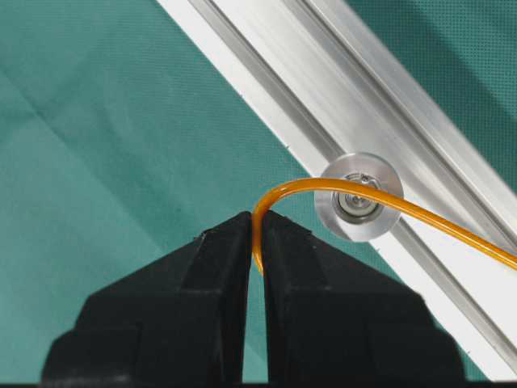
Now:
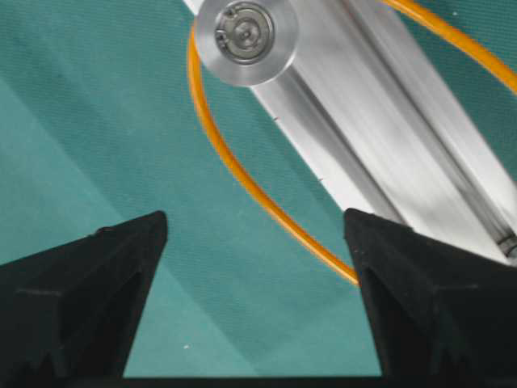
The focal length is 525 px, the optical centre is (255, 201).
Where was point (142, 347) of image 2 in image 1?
out of view
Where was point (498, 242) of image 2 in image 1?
out of view
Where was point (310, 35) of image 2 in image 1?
[409, 178]
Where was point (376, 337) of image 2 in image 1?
on the gripper
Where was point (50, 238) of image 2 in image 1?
hidden
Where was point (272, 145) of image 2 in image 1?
[374, 261]
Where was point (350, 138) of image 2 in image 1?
[453, 265]
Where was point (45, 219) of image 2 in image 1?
hidden
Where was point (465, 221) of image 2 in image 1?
out of view
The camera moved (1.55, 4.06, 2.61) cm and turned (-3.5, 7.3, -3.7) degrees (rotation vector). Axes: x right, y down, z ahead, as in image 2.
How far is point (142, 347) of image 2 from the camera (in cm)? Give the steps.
In image 1: out of view, so can't triangulate
Estimated depth ≈ 27.0 cm
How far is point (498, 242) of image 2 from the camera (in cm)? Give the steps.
In image 1: out of view, so can't triangulate
Estimated depth ≈ 20.1 cm
